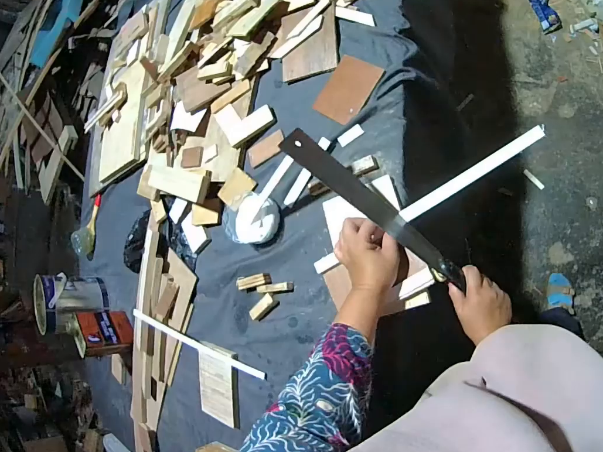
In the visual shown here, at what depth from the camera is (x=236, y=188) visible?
657 millimetres

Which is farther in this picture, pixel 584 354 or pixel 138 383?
pixel 138 383

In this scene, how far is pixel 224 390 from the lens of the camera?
65.5cm

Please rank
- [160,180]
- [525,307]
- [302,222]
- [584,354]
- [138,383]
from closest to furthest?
[584,354] < [302,222] < [160,180] < [138,383] < [525,307]

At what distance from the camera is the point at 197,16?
78.0 centimetres

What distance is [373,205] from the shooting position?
1.473 feet

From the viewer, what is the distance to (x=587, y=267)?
34.73 inches

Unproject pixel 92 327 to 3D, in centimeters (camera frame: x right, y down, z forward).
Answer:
(-55.4, 26.0, 79.3)

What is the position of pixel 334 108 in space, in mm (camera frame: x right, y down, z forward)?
(50, -192, 567)

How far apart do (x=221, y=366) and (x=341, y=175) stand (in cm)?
46.0

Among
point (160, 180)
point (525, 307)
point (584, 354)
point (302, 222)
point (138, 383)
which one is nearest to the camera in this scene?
point (584, 354)

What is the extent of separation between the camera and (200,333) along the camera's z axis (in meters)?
0.71

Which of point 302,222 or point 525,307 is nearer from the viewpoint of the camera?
point 302,222

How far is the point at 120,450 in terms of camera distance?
2.06m

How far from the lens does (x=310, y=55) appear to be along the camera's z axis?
0.60 m

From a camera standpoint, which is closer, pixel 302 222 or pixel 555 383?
pixel 555 383

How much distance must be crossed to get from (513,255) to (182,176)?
39.73 inches

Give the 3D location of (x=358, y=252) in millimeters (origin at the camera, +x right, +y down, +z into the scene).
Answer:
(71, 34, 453)

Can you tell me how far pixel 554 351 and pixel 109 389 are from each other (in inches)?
52.31

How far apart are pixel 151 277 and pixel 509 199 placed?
1.07 m

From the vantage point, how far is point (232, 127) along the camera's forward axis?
683 millimetres

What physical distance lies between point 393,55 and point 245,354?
0.58 m

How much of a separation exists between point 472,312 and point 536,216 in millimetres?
799
